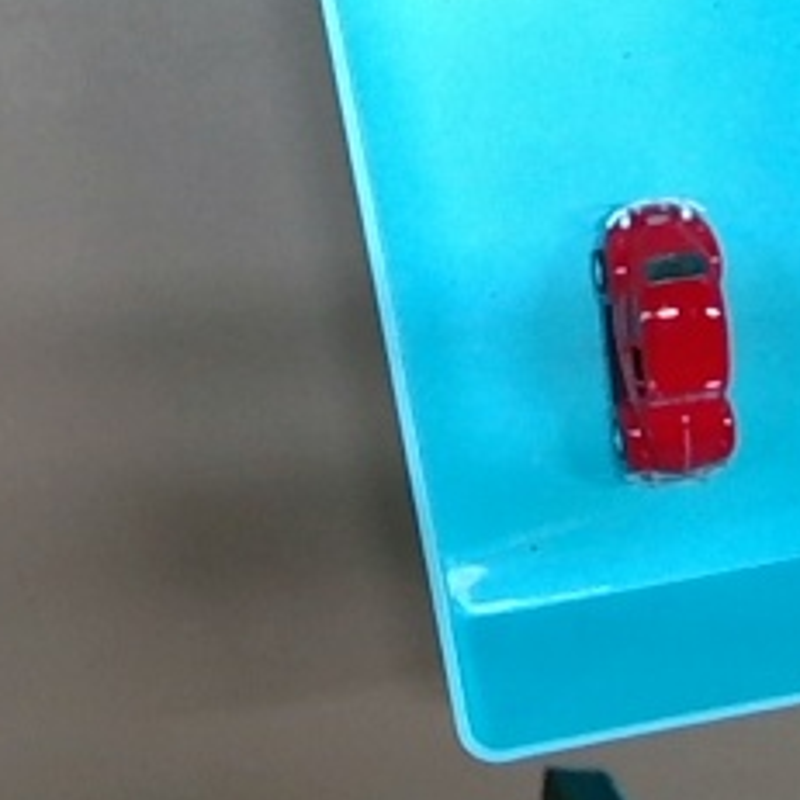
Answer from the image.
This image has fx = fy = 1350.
If a grasp were aimed at the exact centre of this view, on which side of the red beetle toy would the gripper close, right or left?
left
For someone looking through this camera's viewfinder, is the red beetle toy on their right or left?
right
